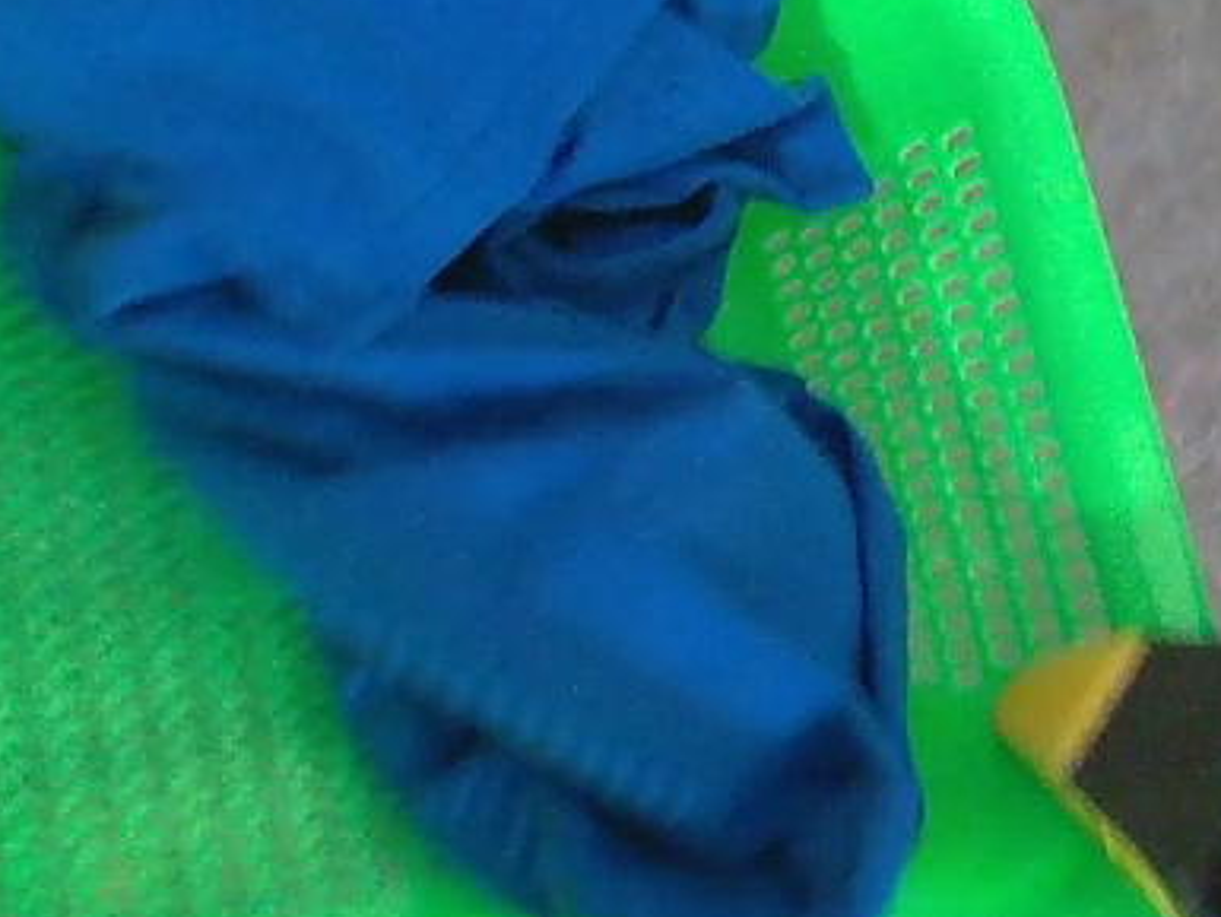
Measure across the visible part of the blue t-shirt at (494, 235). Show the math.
True size ≈ 15.7 cm
Edge pixels: (189, 475), (779, 13)
Size in pixels = √((779 − 189)² + (475 − 13)²) = 749 px
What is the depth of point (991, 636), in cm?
29.9
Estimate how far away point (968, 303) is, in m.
0.290
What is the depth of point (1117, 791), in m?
0.248
